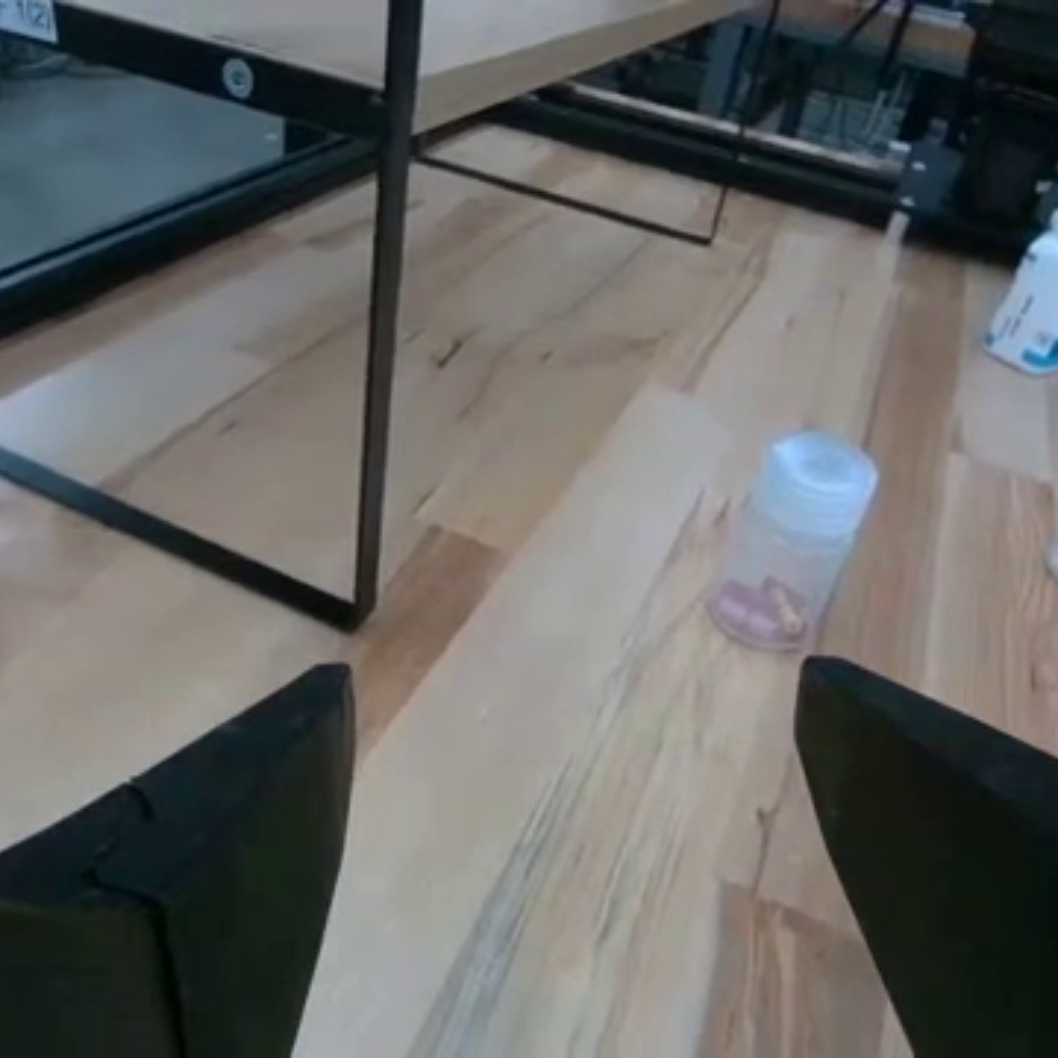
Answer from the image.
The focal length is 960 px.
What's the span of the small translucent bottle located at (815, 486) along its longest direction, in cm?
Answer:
6.7 cm.
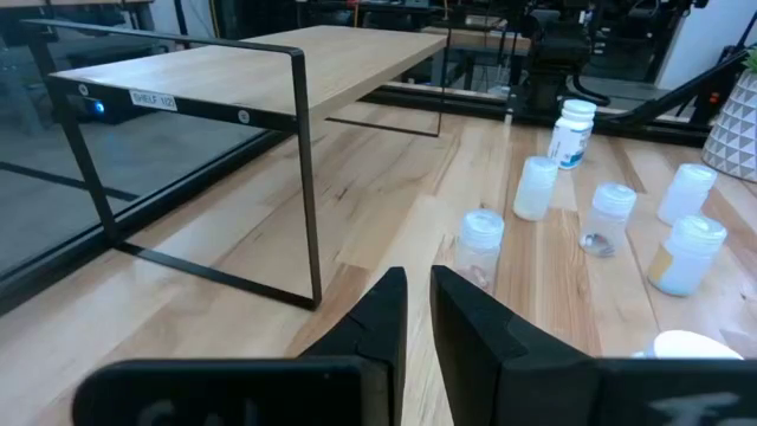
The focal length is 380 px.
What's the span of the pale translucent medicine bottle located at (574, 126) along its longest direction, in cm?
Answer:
8.7 cm.
